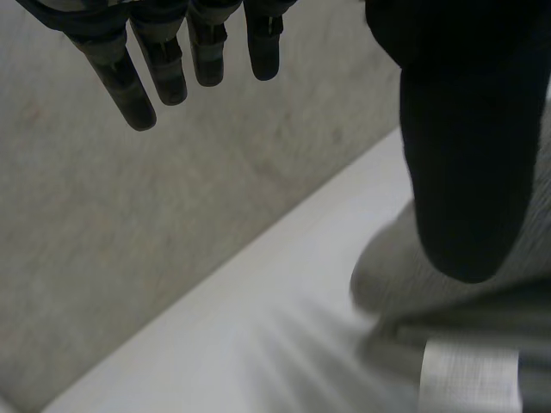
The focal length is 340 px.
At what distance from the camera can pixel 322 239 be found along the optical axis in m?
0.494

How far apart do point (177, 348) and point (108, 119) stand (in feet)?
1.325

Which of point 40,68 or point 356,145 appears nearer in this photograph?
point 40,68

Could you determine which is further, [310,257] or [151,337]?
[151,337]

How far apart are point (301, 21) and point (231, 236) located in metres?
0.471

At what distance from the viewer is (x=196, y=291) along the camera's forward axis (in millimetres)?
630

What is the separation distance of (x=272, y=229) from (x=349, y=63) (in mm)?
409

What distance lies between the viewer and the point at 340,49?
73.9 centimetres

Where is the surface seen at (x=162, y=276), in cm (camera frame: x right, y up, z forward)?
(-21.4, -12.6, 63.2)

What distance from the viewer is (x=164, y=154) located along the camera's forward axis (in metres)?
0.624

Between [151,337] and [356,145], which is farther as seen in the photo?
[356,145]

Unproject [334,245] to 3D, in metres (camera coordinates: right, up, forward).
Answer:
(0.079, -0.049, 0.459)

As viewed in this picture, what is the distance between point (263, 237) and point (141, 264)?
0.759 ft

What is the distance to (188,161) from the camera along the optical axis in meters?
0.640

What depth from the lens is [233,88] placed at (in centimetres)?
66.3

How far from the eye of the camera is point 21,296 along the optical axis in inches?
21.94

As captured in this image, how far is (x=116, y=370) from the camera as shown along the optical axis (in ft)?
1.739
